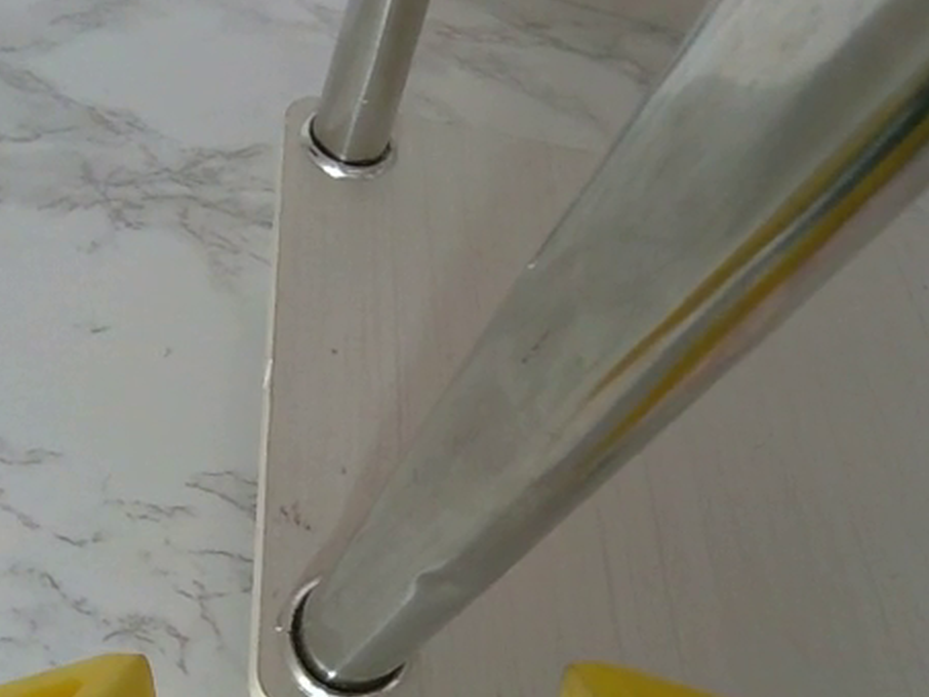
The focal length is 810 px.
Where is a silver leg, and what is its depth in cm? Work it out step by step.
Position in the image: (351, 121)
Opposite edges: (336, 54), (407, 74)
Apparent size = √((407 - 336)² + (74 - 54)²) = 74 px
Real size ≈ 2.1 cm
Depth = focal length · real size / apparent size = 810 · 2.1 / 74 = 23.0 cm
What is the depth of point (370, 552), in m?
0.13
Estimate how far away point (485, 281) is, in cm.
24.5
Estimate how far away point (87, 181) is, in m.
0.31
